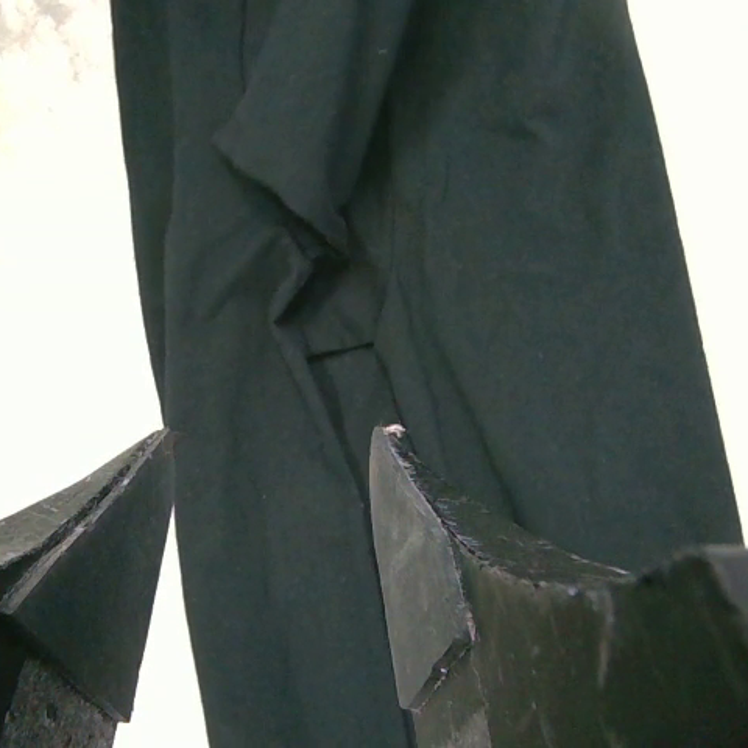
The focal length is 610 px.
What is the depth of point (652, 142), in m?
0.269
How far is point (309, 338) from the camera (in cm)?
28.8
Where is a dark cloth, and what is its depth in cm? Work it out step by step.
Location: (401, 201)
Opposite edges: (159, 387), (694, 309)
Size in pixels = √((694 - 159)² + (387 - 309)²) = 541 px
Physical size ≈ 24.7 cm
Distance = focal length · physical size / size in pixels = 610 · 24.7 / 541 = 27.9 cm
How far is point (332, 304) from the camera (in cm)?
28.7
